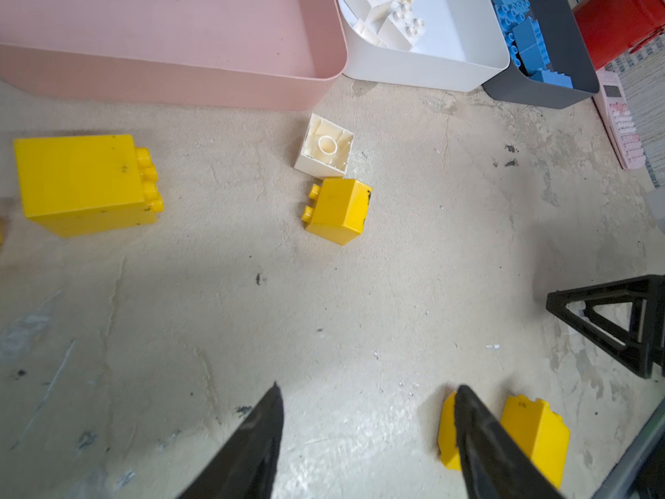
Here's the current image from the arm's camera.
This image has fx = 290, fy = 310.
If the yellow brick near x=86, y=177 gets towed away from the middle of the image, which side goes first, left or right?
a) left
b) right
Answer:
a
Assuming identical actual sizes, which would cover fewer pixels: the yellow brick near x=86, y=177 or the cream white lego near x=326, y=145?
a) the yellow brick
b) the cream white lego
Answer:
b
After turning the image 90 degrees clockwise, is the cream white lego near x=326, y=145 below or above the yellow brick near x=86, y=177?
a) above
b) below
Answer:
b
